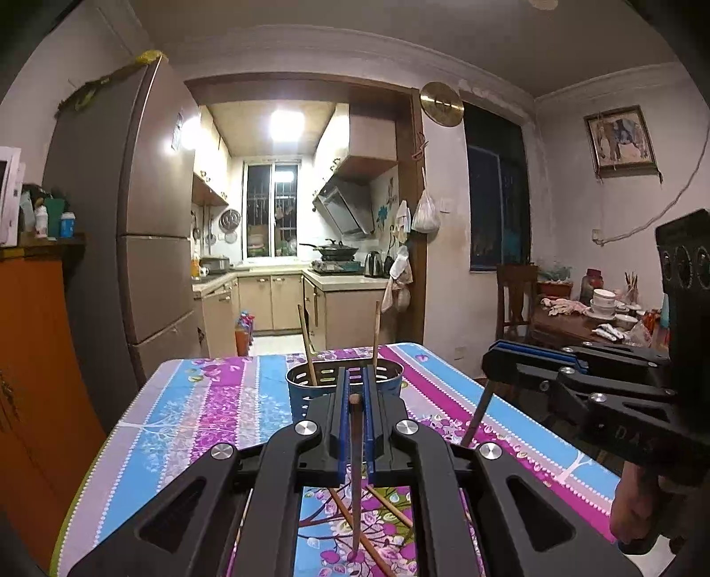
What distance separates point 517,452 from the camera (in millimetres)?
328

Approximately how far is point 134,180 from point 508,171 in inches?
95.57

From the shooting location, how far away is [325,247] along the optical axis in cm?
247.6

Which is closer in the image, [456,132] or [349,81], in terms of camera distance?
[349,81]

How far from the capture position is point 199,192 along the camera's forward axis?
224.4 centimetres

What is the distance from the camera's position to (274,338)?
309.5cm

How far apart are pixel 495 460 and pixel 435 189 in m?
1.717

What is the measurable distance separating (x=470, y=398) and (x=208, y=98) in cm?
204.9

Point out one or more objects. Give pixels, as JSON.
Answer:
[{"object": "blue perforated holder", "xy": [319, 390]}, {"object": "dark chopstick", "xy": [355, 465]}]

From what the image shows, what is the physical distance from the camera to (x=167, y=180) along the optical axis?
81.3cm

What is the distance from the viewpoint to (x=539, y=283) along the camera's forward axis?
1.788 m

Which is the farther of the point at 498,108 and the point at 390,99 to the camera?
the point at 498,108

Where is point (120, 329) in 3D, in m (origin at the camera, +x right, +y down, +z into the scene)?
(-0.752, 0.089, 0.641)

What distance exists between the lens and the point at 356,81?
50.48 inches

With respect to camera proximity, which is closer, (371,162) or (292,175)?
(371,162)

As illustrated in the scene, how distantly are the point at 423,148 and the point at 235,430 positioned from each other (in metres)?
1.709

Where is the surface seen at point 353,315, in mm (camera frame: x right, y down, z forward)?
(0, 93, 1835)

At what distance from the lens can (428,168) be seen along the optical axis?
1.502m
